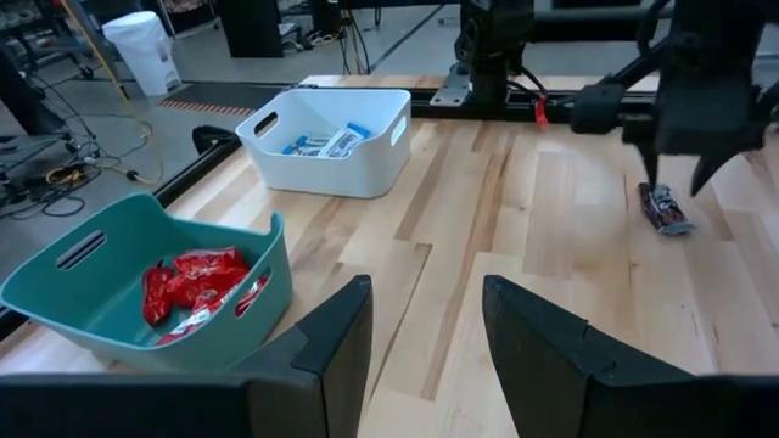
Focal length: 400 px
Operator: What's the distance from my viewpoint to the teal basket at pixel <74, 287>? Report lengths in centimeters.
Robot: 35.2 cm
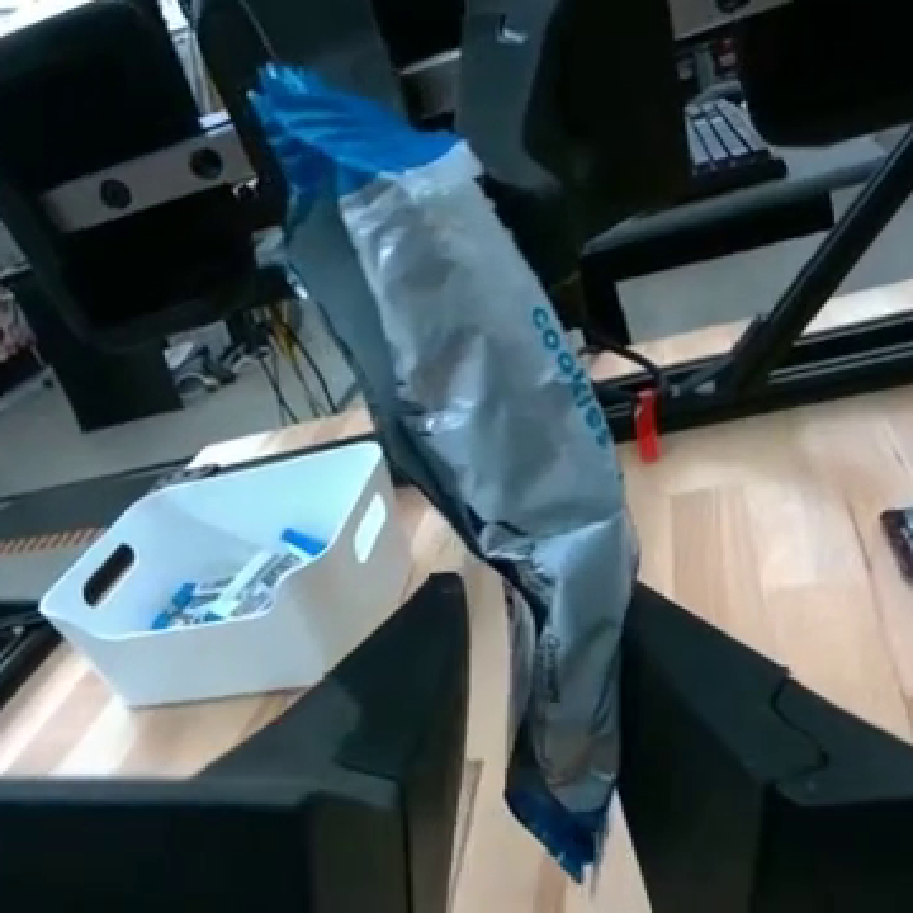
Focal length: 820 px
Operator: What's the distance from my viewpoint to the white basket at pixel <323, 493>? Report lengths in centimeters.
Robot: 54.2 cm
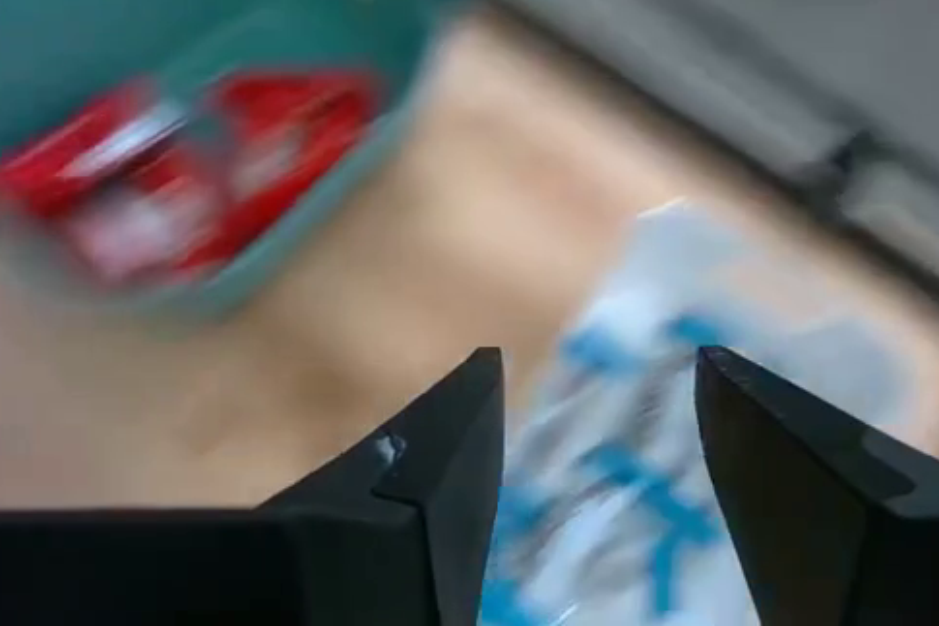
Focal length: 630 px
Operator: What's the distance from my viewpoint to the teal basket at pixel <175, 4>? Report lengths in centimeters.
Robot: 31.5 cm
